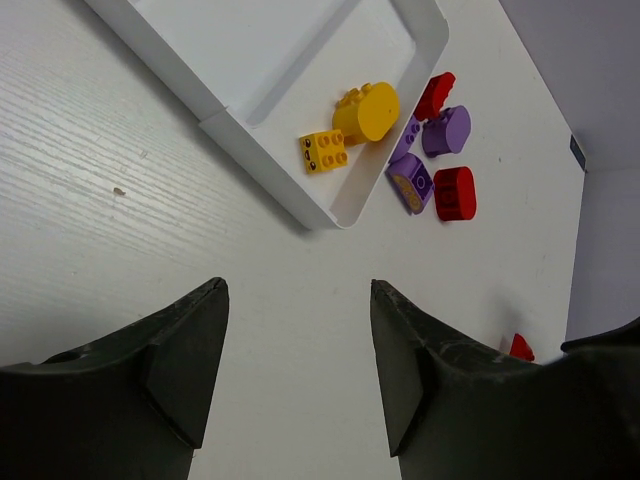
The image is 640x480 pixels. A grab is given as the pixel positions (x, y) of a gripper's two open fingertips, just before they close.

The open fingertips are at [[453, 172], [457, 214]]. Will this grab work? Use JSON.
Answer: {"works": false, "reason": "finger_hits_object"}

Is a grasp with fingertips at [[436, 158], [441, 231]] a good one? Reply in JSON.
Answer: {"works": false, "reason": "slips"}

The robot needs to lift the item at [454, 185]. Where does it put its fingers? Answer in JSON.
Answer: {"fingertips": [[447, 227], [451, 164]]}

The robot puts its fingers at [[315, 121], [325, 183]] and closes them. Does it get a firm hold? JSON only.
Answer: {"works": true}

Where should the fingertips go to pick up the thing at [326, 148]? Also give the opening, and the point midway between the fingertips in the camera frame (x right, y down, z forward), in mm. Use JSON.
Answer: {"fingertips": [[312, 126], [325, 179]], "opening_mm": 46, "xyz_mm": [6, -78, 340]}

